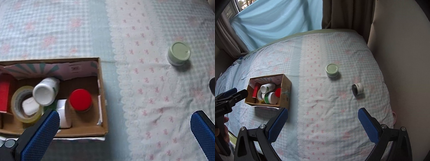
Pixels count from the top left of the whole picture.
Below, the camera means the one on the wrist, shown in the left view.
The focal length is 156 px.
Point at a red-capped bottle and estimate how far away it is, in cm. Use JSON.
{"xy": [81, 99], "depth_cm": 34.0}
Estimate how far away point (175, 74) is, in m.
0.447
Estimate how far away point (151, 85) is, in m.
0.423
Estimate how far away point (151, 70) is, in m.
0.443
